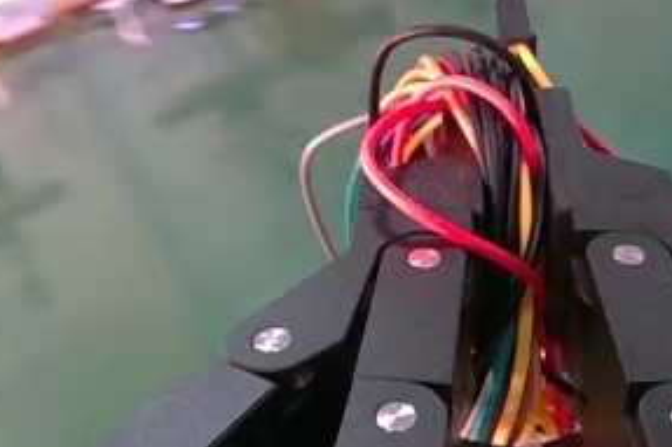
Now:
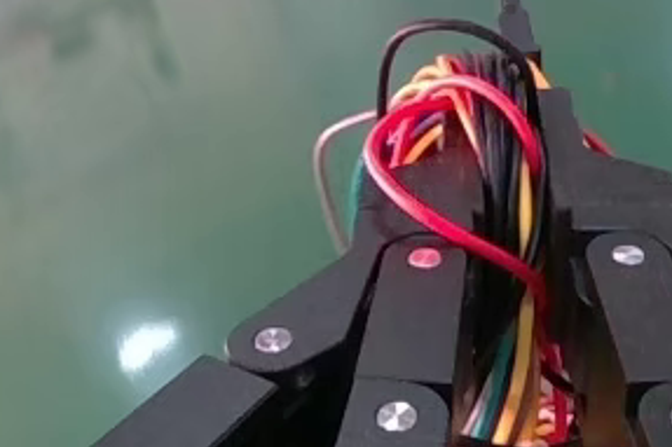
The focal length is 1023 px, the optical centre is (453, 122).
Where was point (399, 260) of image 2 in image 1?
on the gripper
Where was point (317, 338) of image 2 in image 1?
on the gripper
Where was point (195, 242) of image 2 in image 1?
out of view
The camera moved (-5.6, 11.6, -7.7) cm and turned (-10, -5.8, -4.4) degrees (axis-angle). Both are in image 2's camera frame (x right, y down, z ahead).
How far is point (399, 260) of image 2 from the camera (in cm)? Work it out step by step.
Match in image 1: it moves with the camera, so can't triangulate
Estimated depth ≈ 12.5 cm
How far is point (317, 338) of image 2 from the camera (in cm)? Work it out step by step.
Match in image 1: it moves with the camera, so can't triangulate
Estimated depth ≈ 11.0 cm
